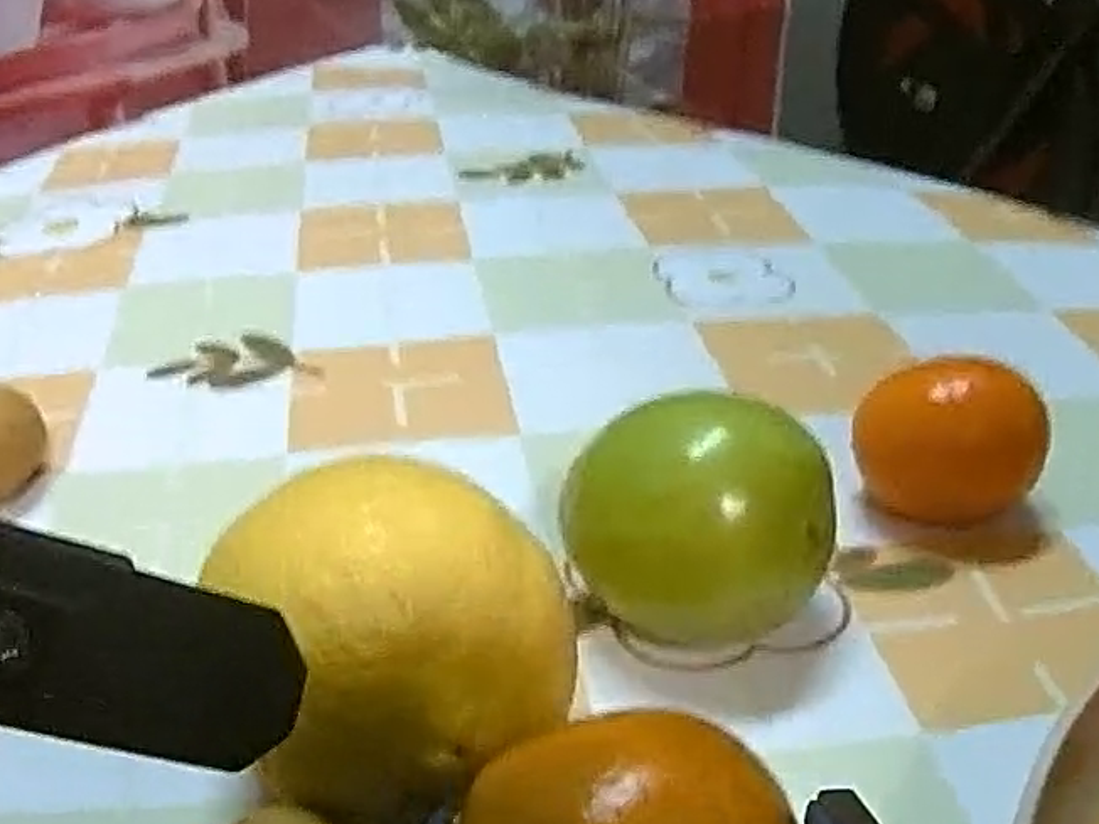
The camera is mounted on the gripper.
(1) Quick check: the small orange fruit at (954, 433) wider than 6 centimeters?
Solution: Nope
(2) Which one is deeper in the image, the small orange fruit at (954, 433) or the exercise bike?
Solution: The exercise bike
(3) So how far away from us is the lemon at (430, 615) in this picture?
Solution: About 16 centimeters
